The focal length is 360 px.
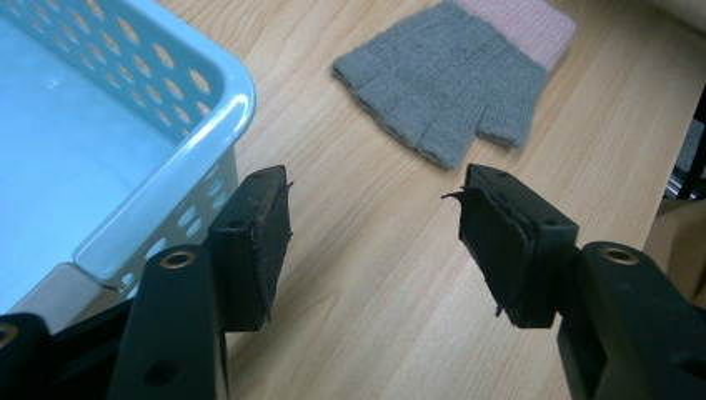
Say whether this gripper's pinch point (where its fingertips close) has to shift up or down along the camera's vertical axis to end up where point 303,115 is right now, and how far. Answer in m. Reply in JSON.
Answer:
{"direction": "up", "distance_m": 0.042}

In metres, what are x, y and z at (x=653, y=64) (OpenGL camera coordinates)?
(0.230, 0.104, -0.275)

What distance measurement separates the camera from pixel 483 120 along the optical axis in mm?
221

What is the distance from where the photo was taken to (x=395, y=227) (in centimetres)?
18.6

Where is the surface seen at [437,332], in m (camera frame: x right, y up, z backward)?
(0.040, -0.063, -0.171)

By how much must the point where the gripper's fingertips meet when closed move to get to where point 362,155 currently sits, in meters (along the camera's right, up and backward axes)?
(0.000, 0.019, -0.089)

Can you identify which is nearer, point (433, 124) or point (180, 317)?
point (180, 317)

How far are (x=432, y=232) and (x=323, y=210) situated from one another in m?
0.057

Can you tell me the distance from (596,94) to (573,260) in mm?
232

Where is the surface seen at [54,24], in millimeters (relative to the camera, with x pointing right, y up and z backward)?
(-127, 75, -152)

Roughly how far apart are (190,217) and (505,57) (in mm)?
221

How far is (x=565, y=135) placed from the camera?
232 mm

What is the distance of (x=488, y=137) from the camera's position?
217 millimetres

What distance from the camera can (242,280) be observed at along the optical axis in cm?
7.8

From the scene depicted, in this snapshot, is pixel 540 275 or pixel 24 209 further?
pixel 24 209

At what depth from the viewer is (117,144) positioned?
173 mm

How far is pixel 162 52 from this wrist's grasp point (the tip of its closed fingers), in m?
0.079

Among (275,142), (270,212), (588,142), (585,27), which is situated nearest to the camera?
(270,212)

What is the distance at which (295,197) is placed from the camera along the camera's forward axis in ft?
0.595

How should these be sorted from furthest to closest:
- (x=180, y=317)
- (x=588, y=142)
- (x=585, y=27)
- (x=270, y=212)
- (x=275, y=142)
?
(x=585, y=27) → (x=588, y=142) → (x=275, y=142) → (x=270, y=212) → (x=180, y=317)

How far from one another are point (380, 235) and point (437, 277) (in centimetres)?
3.5

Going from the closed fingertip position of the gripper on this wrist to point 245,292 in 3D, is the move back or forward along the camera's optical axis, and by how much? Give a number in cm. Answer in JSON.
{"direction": "back", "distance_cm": 2.9}

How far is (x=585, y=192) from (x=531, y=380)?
0.116m

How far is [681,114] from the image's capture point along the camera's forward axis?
260 mm

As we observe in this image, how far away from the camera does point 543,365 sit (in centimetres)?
17.5

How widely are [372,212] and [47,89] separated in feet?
0.561
